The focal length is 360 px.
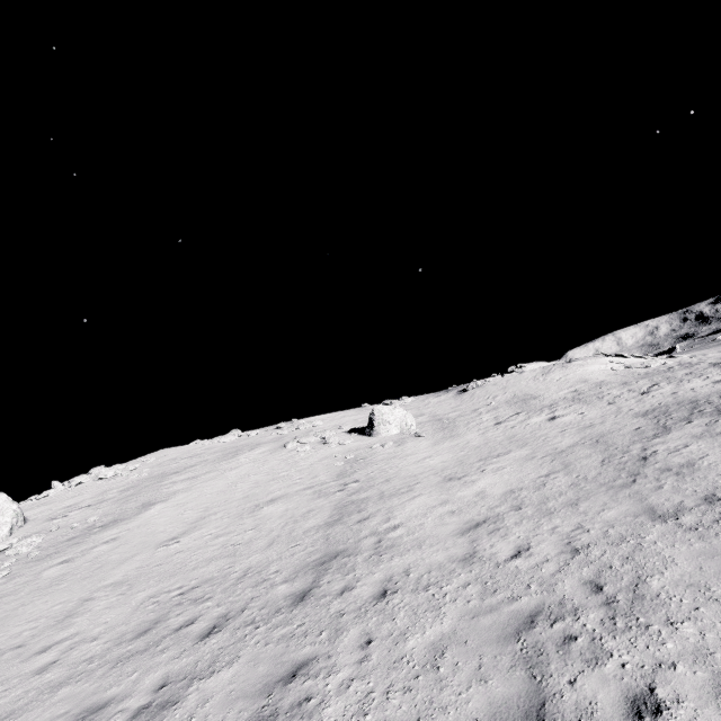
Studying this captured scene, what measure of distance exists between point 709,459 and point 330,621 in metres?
10.7

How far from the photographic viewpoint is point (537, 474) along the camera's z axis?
12391 millimetres

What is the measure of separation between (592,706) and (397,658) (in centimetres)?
287

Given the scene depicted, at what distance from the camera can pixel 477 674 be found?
5.18 m

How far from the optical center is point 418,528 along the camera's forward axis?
10789 mm

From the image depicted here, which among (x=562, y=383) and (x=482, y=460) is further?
(x=562, y=383)

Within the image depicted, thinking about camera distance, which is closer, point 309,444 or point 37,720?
point 37,720

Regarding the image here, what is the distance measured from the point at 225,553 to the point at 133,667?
15.7ft

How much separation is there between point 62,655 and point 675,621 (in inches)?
510

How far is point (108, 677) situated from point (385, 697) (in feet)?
21.1

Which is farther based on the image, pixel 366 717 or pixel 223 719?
pixel 223 719

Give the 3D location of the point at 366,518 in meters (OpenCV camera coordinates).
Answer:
(0.22, 5.53, 12.59)

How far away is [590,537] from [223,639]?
825 cm

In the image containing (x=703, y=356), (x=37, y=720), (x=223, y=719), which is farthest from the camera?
(x=703, y=356)

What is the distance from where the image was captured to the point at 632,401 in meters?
19.0

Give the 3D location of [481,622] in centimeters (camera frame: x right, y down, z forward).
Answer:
(208, 451, 620)

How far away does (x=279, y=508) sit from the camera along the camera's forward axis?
15.7 metres

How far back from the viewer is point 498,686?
487cm

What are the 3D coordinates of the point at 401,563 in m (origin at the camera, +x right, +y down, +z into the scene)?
(1.03, 5.08, 9.00)

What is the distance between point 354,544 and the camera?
35.6 feet

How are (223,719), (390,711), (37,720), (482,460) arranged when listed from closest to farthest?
(390,711), (223,719), (37,720), (482,460)

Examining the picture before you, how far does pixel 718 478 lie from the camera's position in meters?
8.61

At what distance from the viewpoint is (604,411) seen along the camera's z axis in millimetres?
18391
